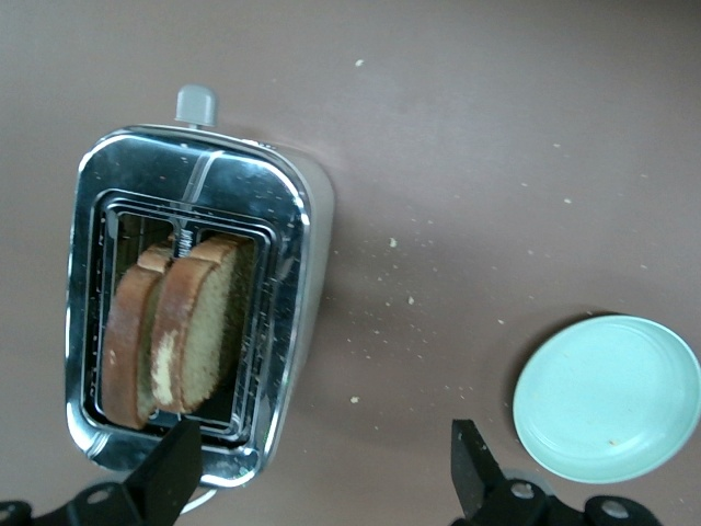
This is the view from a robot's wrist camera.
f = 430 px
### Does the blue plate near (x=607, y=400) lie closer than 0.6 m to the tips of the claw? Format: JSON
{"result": true}

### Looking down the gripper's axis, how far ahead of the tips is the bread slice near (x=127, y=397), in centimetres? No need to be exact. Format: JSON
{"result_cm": 7}

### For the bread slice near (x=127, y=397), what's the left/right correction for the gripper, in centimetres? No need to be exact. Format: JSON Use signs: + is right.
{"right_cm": -12}

